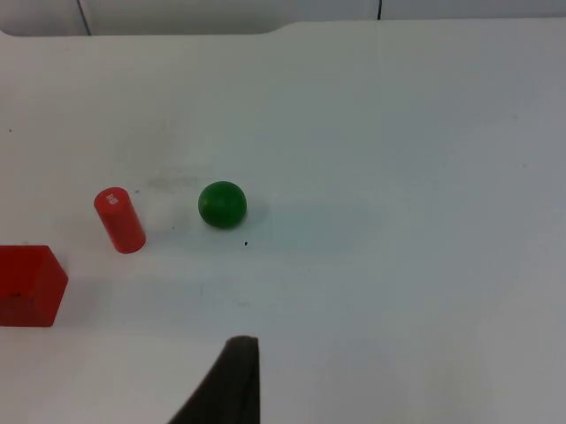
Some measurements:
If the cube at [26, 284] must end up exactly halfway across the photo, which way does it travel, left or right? right
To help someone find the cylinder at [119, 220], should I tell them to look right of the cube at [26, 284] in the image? yes
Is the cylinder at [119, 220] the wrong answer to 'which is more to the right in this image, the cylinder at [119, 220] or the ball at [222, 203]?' yes
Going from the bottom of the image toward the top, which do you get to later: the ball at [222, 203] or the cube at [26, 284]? the ball
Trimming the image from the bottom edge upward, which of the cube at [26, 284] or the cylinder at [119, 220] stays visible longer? the cylinder
